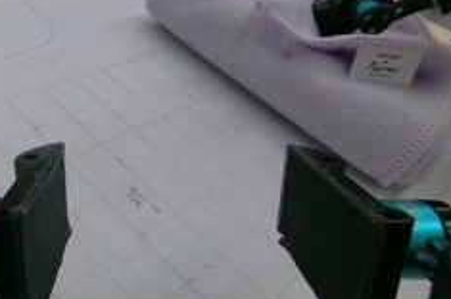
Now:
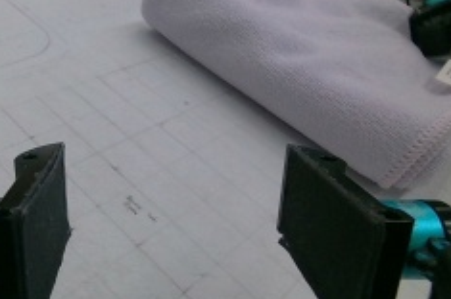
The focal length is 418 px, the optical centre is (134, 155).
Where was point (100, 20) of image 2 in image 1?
[104, 12]
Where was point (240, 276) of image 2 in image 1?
[243, 268]
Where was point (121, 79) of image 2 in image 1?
[125, 72]
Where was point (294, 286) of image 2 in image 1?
[296, 278]
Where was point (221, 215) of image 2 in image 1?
[224, 207]
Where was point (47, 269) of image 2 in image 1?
on the gripper
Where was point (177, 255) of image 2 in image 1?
[180, 246]
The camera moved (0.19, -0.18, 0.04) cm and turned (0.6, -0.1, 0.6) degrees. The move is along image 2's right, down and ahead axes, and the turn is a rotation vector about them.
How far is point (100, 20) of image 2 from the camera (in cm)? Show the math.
Match in image 1: (104, 12)
Lens distortion: small
Corrected for the turn = (104, 12) rotated by (-0.6, 0.1, -0.6) degrees = (103, 17)
Shift in x = 103 - 100 = 3 px, too small to triangulate
Estimated depth ≈ 28.6 cm
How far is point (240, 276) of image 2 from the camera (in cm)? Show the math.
Match in image 1: (243, 268)
Lens distortion: small
Corrected for the turn = (243, 268) rotated by (-0.6, 0.1, -0.6) degrees = (245, 272)
Shift in x = 245 - 240 = 5 px, too small to triangulate
Estimated depth ≈ 15.5 cm
